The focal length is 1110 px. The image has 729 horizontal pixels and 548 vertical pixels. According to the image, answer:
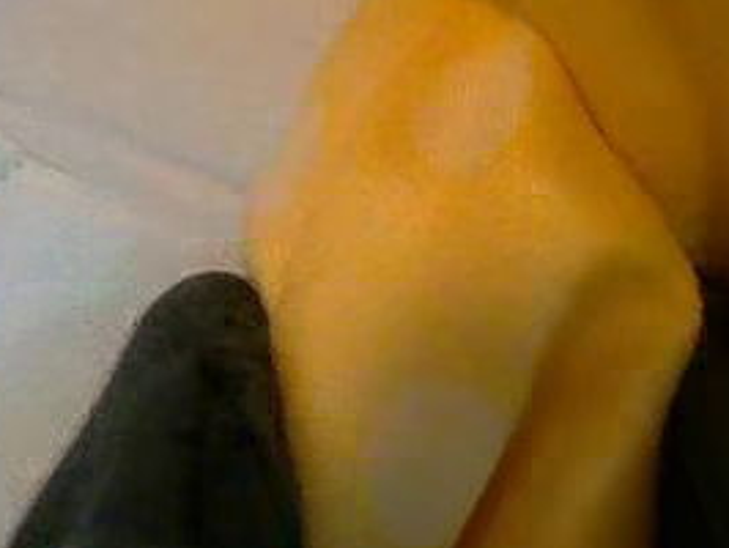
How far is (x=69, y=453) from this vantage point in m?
0.075

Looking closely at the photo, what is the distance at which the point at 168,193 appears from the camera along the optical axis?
4.10 inches

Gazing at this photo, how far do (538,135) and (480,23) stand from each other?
10mm

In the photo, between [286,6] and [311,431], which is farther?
[286,6]

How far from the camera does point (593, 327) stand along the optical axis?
0.070m

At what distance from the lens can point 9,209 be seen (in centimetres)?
10.9

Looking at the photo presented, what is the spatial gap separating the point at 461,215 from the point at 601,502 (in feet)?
0.065

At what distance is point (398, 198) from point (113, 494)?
0.026m

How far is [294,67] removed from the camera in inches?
3.94

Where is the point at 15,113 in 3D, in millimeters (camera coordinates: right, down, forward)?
(-33, -15, 104)

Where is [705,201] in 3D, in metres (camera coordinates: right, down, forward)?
(0.024, -0.005, 0.079)

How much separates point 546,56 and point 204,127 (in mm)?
38

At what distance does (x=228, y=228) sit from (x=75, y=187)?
1.6 cm

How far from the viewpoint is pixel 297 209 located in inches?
3.33

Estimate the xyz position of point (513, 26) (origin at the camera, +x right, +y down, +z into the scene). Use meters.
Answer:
(0.010, -0.017, 0.075)

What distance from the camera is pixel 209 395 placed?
7.5 cm

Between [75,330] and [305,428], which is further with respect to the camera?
[75,330]

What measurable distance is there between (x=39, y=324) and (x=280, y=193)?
3.4 centimetres

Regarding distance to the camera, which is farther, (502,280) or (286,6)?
(286,6)

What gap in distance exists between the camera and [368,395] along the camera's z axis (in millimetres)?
72

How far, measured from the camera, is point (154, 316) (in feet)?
0.286
